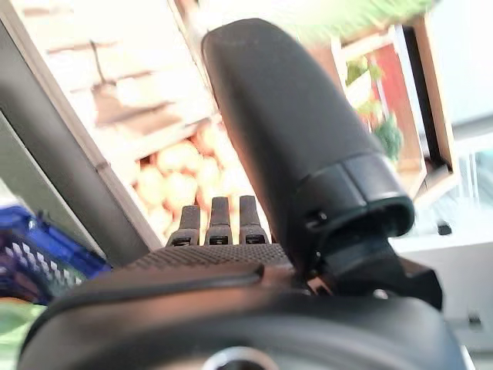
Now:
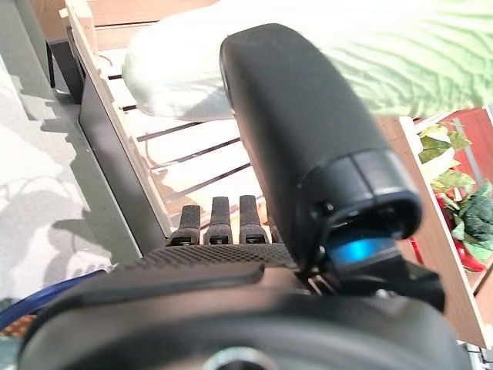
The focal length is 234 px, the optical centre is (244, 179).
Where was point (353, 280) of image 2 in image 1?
on the gripper
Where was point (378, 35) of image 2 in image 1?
out of view
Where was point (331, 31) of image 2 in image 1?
out of view
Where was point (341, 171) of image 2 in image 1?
moved
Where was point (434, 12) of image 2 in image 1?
out of view
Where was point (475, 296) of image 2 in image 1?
hidden
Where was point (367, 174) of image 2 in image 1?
moved
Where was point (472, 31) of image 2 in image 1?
out of view
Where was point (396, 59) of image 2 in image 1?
out of view
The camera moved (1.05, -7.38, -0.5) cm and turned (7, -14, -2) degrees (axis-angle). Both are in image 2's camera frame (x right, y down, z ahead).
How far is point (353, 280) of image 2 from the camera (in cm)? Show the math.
Match in image 1: it moves with the camera, so can't triangulate
Depth ≈ 5.4 cm
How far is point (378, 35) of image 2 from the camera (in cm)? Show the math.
Match in image 1: out of view, so can't triangulate
Depth ≈ 11.0 cm
